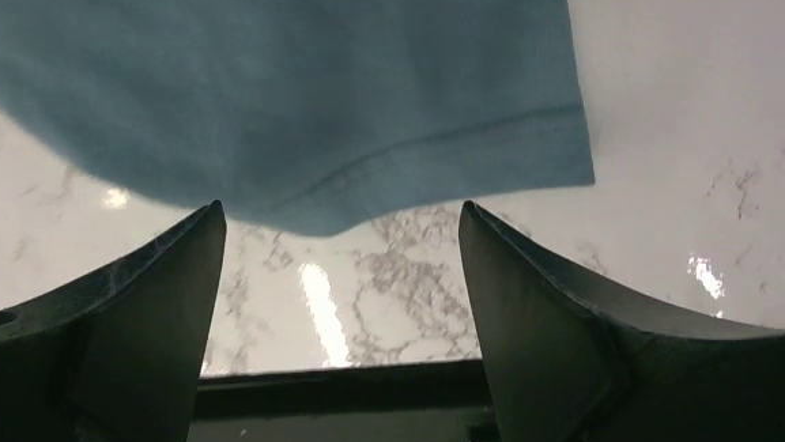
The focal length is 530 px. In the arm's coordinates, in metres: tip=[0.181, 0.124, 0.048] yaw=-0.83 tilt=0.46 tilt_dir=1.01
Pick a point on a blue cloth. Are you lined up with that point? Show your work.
Blue cloth: pixel (299, 21)
Going straight down, the gripper lands at: (355, 161)
Gap right in the picture ≈ -0.017 m
Gap up in the picture ≈ 0.048 m
Picture right, in the arm's axes = (cos(yaw), sin(yaw)) = (cos(-0.83), sin(-0.83)) = (0.675, -0.738)
Picture up, in the arm's axes = (-sin(yaw), cos(yaw)) = (0.738, 0.675)
Move = gap right × picture right + gap up × picture up = -0.017 × (0.675, -0.738) + 0.048 × (0.738, 0.675) = (0.024, 0.045) m
Target = tip + move = (0.181, 0.124) + (0.024, 0.045) = (0.205, 0.169) m
Distance to move = √(0.024² + 0.045²) = 0.051 m
Lined up (within 0.02 m)? 0.051 ≥ 0.02, so no
